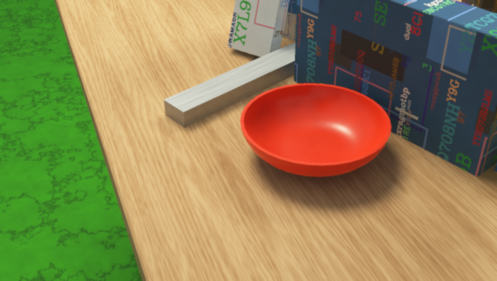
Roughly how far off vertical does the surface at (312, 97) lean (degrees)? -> roughly 29°
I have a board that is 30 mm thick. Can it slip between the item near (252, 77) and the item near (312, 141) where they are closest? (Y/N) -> Y
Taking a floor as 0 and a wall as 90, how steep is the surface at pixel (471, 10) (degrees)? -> roughly 0°
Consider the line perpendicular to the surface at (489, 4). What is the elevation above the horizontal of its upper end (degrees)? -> roughly 0°
